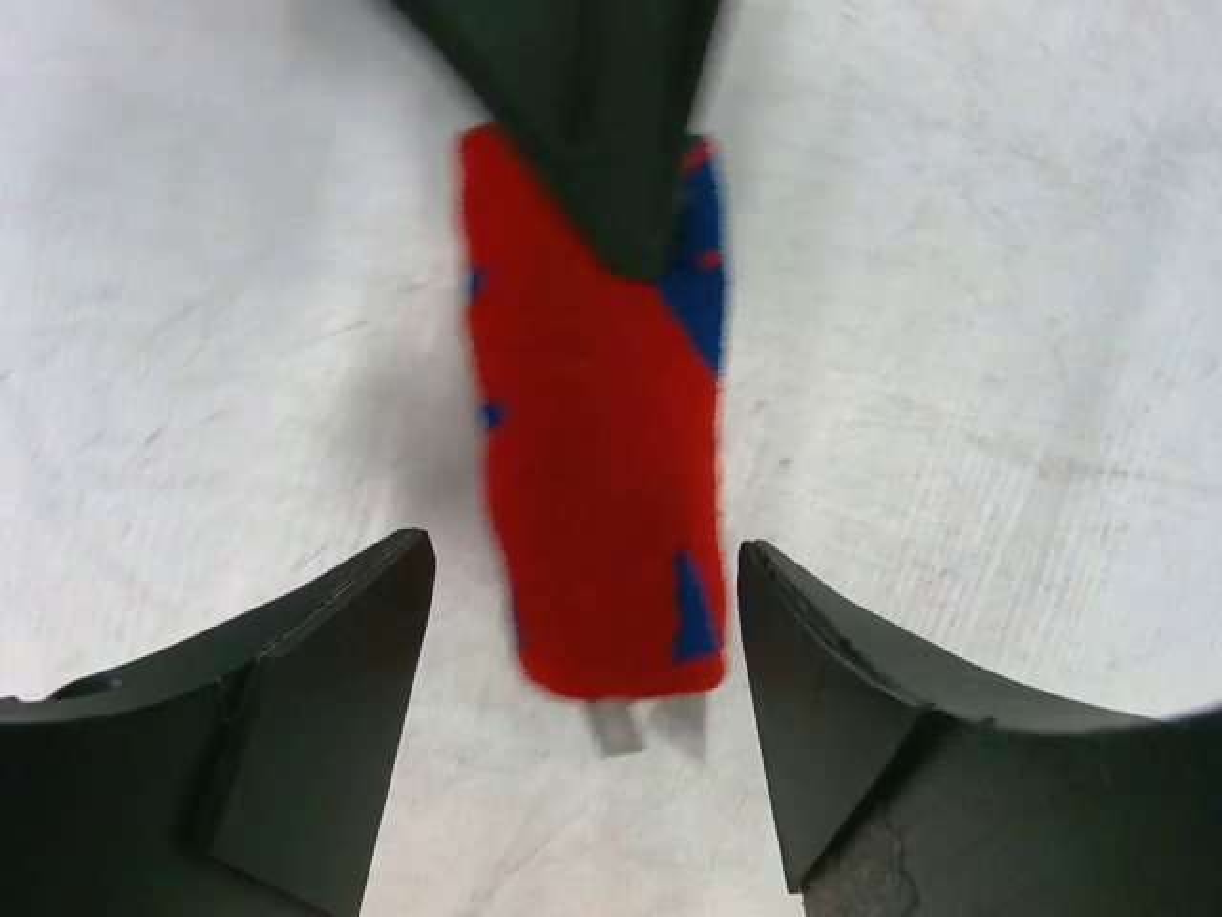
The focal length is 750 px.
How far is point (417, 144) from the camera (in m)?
0.20
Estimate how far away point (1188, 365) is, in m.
0.25
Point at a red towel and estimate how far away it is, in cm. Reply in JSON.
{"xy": [596, 362], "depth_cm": 16.5}
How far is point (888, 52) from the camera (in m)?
0.21
